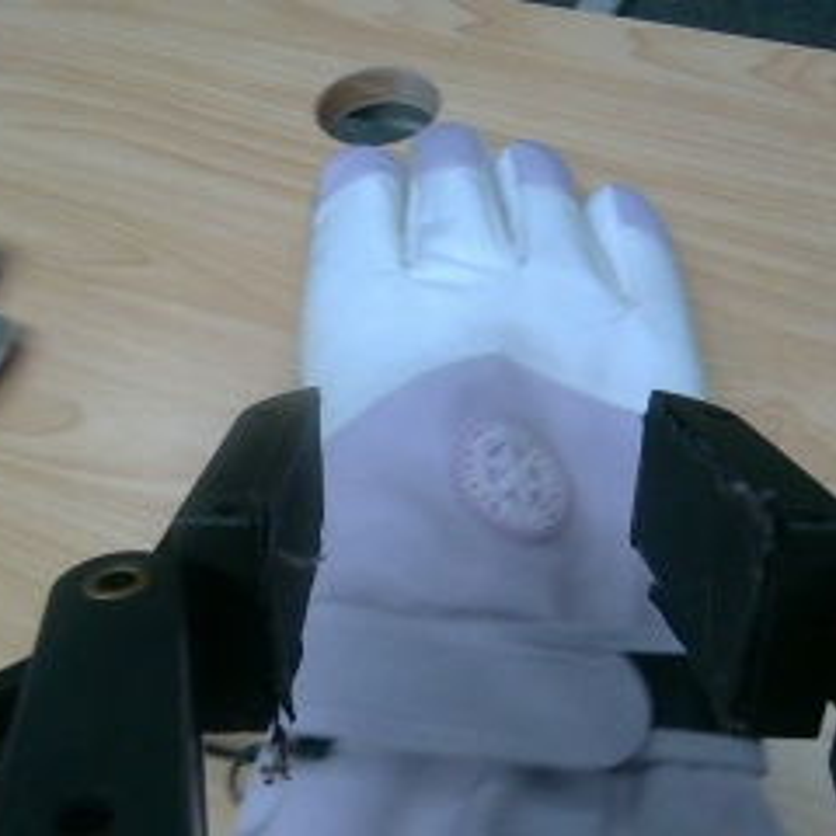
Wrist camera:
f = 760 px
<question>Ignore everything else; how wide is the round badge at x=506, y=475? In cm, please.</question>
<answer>It's about 2.7 cm across.</answer>
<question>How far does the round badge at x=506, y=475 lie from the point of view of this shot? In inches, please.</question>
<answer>Somewhere near 6.6 in.</answer>
